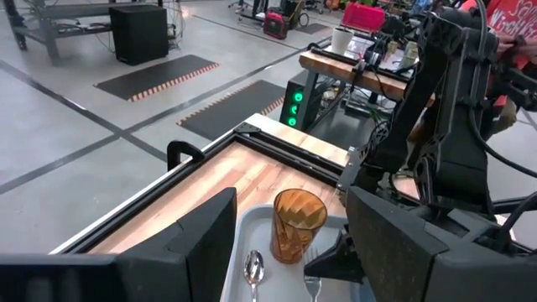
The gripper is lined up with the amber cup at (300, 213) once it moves 42 mm to the right and 209 mm down.
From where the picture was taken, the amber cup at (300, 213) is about 480 mm away.
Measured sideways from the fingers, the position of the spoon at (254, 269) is 39 mm to the left.
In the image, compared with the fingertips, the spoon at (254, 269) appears lower.
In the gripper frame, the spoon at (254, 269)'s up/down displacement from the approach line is 296 mm down.
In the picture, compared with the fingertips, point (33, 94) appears higher.
